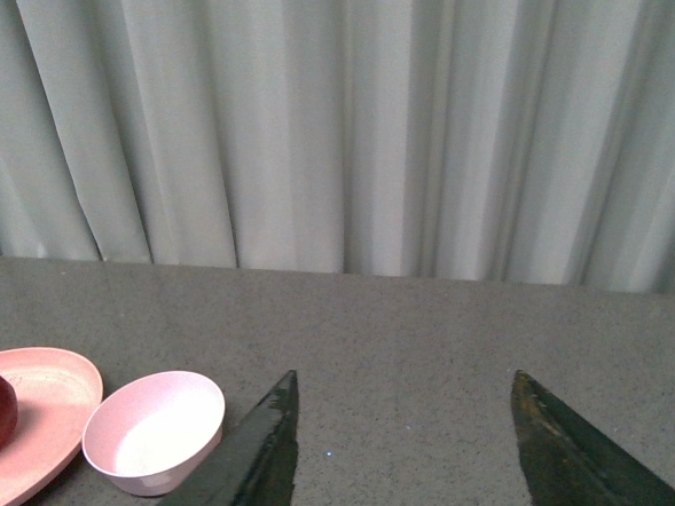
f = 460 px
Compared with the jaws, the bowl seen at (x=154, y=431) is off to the left.
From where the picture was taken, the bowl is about 448 millimetres away.
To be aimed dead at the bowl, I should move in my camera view down.
